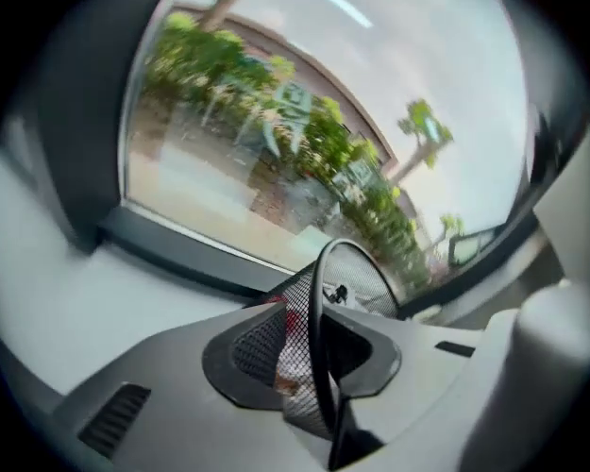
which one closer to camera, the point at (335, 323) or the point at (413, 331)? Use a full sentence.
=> Of the point at (335, 323) and the point at (413, 331), the one in front from the camera's view is the point at (413, 331).
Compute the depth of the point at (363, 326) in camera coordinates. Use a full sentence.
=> The point at (363, 326) has a depth from the camera of 6.8 centimetres.
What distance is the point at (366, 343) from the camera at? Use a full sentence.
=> The distance between the camera and the point at (366, 343) comes out to 5.6 centimetres.
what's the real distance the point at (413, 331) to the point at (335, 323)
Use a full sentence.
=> The point at (413, 331) and the point at (335, 323) are 4.5 centimetres apart.
